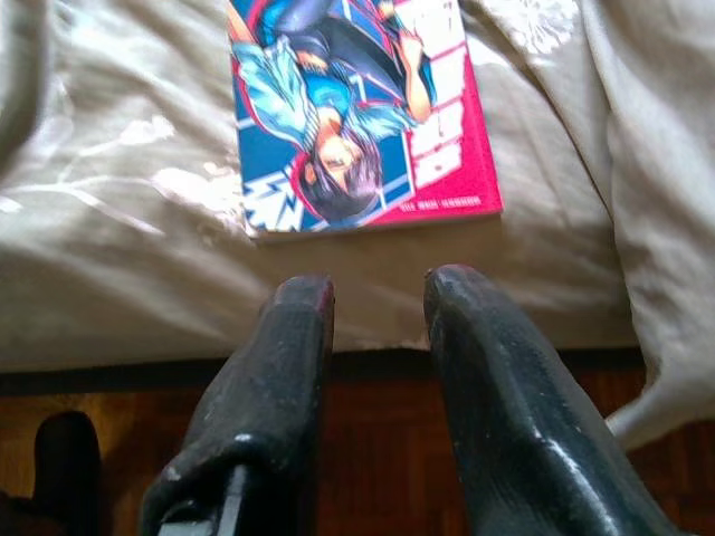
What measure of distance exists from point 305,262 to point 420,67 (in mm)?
138

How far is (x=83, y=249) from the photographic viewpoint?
25.9cm

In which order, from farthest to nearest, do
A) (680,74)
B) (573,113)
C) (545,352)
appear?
(573,113), (680,74), (545,352)

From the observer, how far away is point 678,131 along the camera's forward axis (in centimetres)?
21.4

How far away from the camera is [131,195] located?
25.9 cm

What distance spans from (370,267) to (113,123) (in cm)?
17.5

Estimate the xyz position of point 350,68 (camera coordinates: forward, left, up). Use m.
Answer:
(0.267, 0.002, 0.116)

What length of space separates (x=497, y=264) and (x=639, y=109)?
0.354ft

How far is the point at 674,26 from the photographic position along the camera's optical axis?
214 mm

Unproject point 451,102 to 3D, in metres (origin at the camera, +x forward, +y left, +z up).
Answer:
(0.265, -0.058, 0.096)

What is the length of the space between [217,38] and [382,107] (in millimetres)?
111

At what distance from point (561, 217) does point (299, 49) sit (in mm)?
186

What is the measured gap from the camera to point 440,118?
26.3 cm

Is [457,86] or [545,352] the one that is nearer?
[545,352]

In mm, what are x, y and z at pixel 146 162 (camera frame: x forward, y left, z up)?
(262, 121, 59)

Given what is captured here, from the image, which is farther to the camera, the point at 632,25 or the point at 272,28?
the point at 272,28

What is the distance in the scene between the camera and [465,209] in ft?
0.825

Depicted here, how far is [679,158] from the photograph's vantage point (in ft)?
0.696

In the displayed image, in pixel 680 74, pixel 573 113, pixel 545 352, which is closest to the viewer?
pixel 545 352

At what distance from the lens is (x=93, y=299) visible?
0.273 m

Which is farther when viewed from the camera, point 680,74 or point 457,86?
point 457,86

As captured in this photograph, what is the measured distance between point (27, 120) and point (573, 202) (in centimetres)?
32.6

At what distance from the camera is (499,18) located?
0.281 m
